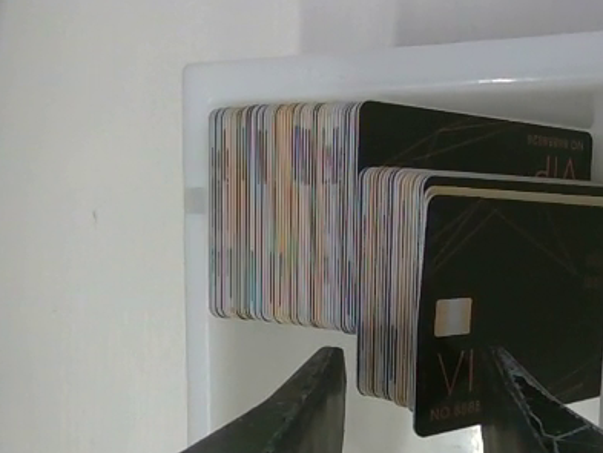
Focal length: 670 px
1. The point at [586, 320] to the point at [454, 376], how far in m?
Roughly 0.045 m
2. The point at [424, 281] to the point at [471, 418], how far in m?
Roughly 0.036 m
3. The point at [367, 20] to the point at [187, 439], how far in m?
Roughly 0.188 m
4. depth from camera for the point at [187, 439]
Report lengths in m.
Roughly 0.293 m
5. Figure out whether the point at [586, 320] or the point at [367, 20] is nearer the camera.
The point at [586, 320]
